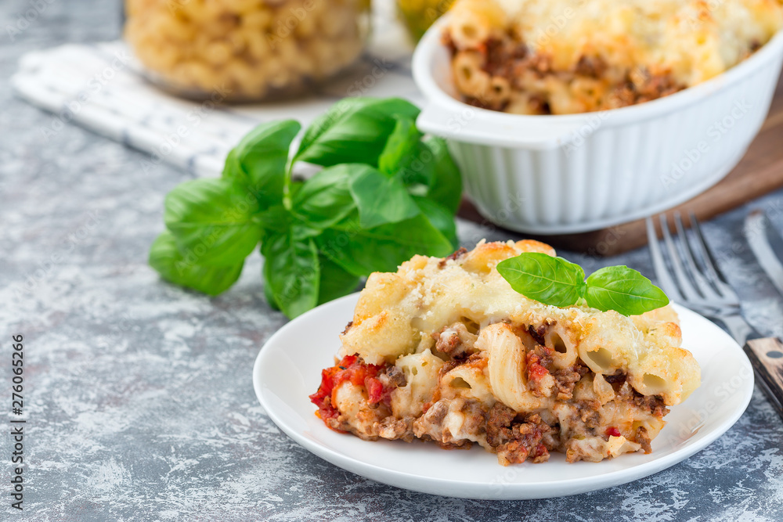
> please estimate depth for the slice of macaroni casserole at <501, 366>
Measure in millimeters. No need to be exact. Just the number.
461
> What does the white plate measure lengthwise? Measure in millimeters. No need to be exact. Just the number.
174
> How long is it, the slice of macaroni casserole at <501, 366>? Measure in millimeters. No need to be exact. Just the number.
131
